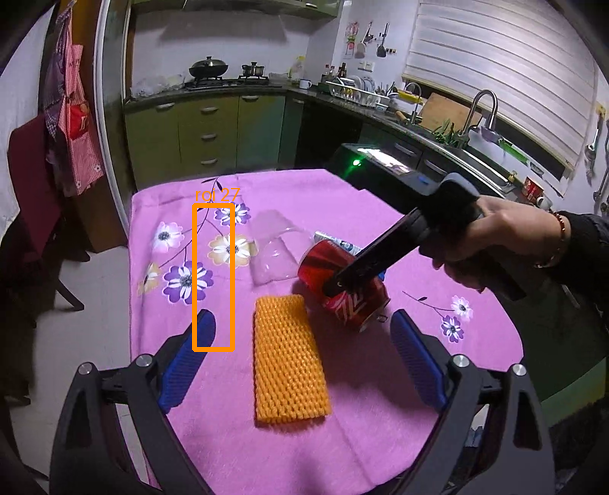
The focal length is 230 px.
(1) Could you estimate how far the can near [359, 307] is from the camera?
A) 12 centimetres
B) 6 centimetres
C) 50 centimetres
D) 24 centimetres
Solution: D) 24 centimetres
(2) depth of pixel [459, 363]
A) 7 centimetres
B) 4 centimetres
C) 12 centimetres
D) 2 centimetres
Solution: A) 7 centimetres
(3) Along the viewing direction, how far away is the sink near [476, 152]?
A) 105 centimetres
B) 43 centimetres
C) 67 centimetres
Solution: A) 105 centimetres
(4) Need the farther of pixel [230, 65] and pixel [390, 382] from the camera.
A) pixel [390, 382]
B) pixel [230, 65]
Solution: B) pixel [230, 65]
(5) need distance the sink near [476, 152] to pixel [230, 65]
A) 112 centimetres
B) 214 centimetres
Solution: B) 214 centimetres
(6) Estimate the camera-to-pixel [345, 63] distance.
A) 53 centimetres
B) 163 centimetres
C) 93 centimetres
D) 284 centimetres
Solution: B) 163 centimetres
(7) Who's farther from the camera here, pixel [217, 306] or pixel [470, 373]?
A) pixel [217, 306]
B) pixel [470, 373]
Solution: A) pixel [217, 306]
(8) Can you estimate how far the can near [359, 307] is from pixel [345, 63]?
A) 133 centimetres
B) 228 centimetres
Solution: B) 228 centimetres
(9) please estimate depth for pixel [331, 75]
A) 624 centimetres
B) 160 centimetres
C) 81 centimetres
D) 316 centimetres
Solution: B) 160 centimetres
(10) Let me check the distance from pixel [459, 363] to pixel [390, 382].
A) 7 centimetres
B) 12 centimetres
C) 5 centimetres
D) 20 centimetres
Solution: D) 20 centimetres
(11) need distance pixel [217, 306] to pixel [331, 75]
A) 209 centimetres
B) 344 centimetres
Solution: A) 209 centimetres
